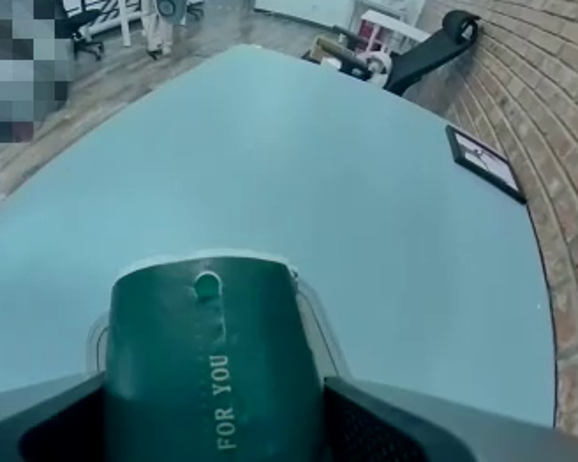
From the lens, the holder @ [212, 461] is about 5.5cm away.
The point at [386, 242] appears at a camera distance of 34.5cm.
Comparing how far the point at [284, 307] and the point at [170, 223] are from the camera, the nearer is the point at [284, 307].
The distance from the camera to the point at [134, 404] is 6.1cm.
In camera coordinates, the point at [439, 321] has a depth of 29.7cm.
